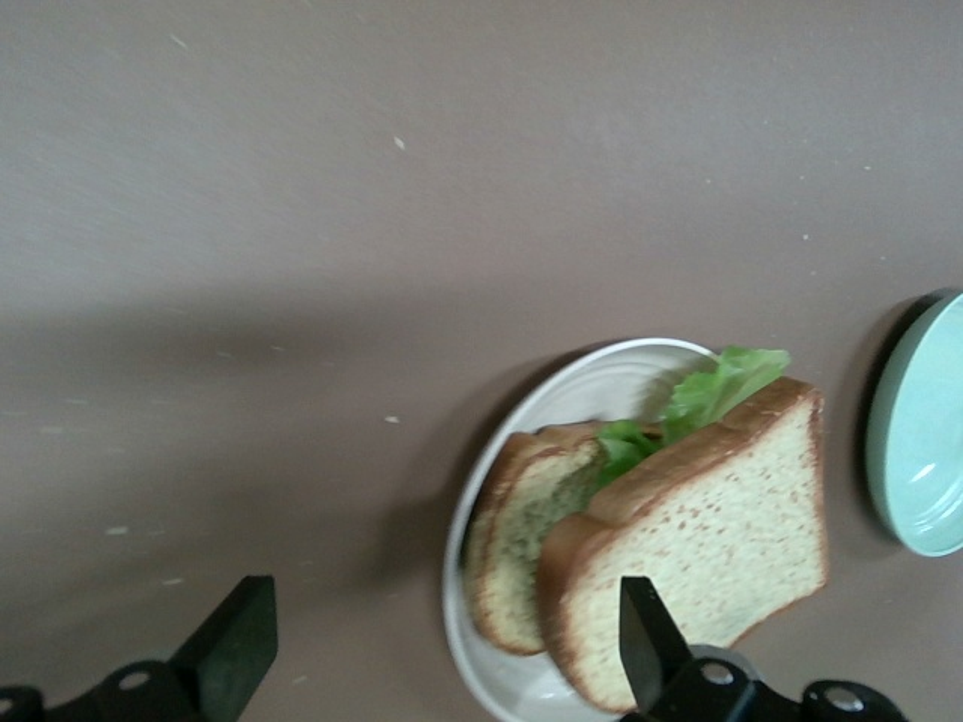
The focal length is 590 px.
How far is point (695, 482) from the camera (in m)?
0.23
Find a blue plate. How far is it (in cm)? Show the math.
Position in the image: (914, 429)
Edges: (914, 321), (914, 551)
Size in pixels = 551 − 321 = 230 px
Physical size ≈ 16.9 cm
Depth = focal length × physical size / size in pixels = 590 × 16.9 / 230 = 43.4 cm
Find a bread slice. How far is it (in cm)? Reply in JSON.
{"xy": [716, 518], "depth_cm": 24.1}
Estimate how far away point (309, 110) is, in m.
0.21
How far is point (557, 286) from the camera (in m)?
0.27
